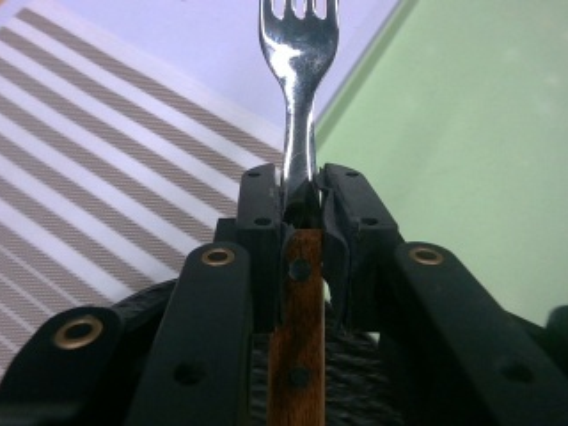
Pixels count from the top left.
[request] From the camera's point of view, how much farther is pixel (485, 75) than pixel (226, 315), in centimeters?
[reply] 22.2 cm
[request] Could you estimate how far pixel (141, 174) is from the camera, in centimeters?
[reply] 25.1 cm
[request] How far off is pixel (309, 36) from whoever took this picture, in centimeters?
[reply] 11.4 cm
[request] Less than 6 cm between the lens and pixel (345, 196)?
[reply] no
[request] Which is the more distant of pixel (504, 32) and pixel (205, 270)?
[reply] pixel (504, 32)
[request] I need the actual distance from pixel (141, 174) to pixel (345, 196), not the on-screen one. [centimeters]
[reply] 19.1 cm
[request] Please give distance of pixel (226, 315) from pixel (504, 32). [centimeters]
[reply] 33.2 cm
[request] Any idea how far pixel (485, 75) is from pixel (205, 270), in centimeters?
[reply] 28.7 cm
